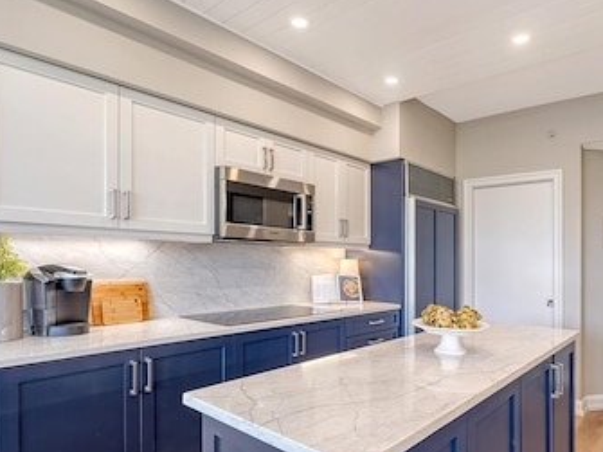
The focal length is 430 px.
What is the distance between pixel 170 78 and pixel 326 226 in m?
1.53

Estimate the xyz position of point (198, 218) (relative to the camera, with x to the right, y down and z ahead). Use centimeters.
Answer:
(-59, -3, 276)

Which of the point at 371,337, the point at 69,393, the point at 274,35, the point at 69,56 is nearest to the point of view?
the point at 69,393

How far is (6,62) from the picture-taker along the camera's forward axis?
7.15 ft

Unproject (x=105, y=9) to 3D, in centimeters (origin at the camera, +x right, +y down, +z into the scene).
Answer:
(-93, -105, 238)

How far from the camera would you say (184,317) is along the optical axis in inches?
114

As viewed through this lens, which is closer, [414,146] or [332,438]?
[332,438]

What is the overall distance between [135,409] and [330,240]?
1.92 meters

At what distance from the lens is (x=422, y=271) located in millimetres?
3763

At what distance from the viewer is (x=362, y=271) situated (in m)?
4.03

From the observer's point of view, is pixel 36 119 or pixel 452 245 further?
pixel 452 245

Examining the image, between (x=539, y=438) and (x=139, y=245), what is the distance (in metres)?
2.45

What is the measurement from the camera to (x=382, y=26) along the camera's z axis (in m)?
2.60

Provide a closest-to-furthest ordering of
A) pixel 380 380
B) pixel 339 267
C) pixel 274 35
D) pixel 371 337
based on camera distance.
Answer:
pixel 380 380 < pixel 274 35 < pixel 371 337 < pixel 339 267

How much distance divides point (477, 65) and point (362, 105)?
102 centimetres

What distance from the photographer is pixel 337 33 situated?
2.74 metres

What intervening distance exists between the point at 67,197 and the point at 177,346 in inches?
35.2

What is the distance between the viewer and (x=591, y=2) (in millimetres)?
2177

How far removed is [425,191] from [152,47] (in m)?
2.50

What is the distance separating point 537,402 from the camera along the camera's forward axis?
1.68 metres

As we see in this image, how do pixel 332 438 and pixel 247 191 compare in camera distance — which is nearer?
pixel 332 438

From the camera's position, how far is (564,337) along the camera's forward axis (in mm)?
2002

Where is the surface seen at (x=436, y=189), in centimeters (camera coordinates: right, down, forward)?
(136, -35, 413)
